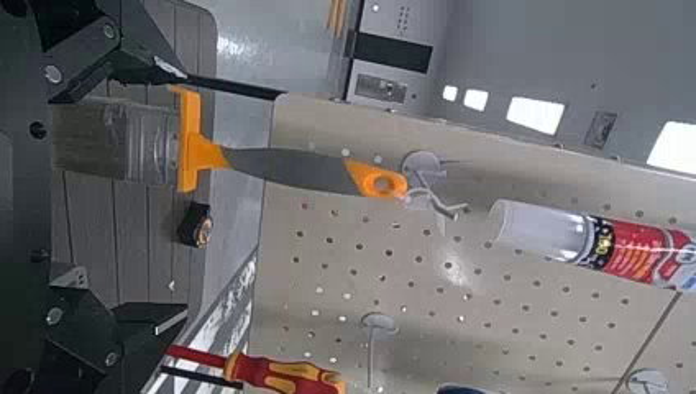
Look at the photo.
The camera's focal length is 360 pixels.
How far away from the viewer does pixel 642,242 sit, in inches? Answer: Close to 8.4 inches.
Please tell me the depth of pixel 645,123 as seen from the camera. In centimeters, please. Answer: Depth: 247.4 centimeters.
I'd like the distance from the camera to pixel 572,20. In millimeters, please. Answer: Somewhere near 2443 millimeters.
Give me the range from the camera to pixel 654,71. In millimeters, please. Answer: Roughly 2373 millimeters from the viewpoint.
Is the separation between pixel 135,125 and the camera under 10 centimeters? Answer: no
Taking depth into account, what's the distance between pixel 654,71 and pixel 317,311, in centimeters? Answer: My estimate is 304.7 centimeters.
